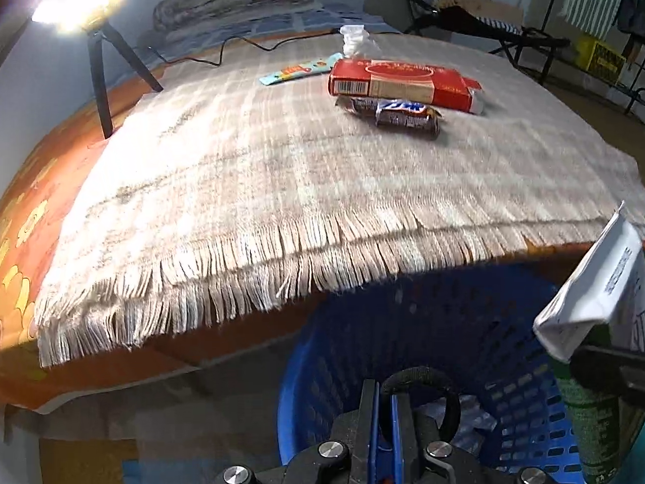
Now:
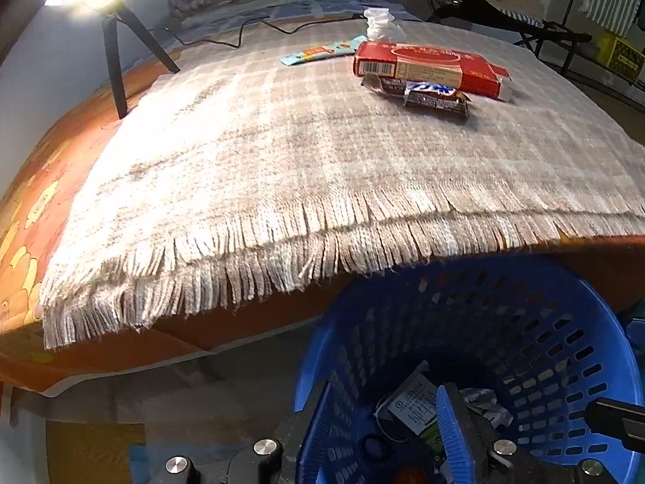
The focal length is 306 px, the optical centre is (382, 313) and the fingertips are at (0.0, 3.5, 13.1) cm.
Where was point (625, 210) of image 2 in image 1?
[597, 216]
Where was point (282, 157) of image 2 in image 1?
[259, 181]
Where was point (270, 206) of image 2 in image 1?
[248, 229]
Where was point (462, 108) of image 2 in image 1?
[432, 125]
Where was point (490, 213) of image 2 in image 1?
[457, 228]
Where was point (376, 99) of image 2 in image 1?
[349, 118]
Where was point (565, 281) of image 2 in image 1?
[537, 288]
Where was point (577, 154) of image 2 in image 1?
[549, 163]
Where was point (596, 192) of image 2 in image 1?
[566, 199]
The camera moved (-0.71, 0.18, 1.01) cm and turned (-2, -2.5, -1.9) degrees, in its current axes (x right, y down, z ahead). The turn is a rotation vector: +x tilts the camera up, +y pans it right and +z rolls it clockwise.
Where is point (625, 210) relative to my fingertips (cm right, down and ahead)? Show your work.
Match in image 1: (597, 216)
Lens distortion: too large to triangulate
Estimated depth ~ 18.2 cm
Right of the camera ~ 20.1 cm
Down from the camera ~ -8.4 cm
Offset = (right, down, depth) - fingertips = (20.1, -8.4, 18.2) - (0.0, 3.5, 13.1) = (20.1, -11.9, 5.1) cm
Would closing now pinch that exact spot? no
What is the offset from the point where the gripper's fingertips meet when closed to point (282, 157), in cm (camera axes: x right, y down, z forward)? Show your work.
Match in image 1: (259, 181)
Lens distortion: too large to triangulate
Estimated depth ~ 15.8 cm
Right of the camera ~ -6.0 cm
Down from the camera ~ -9.3 cm
Offset = (right, down, depth) - fingertips = (-6.0, -9.3, 15.8) - (0.0, 3.5, 13.1) = (-6.0, -12.8, 2.7) cm
Would closing now pinch that exact spot? no
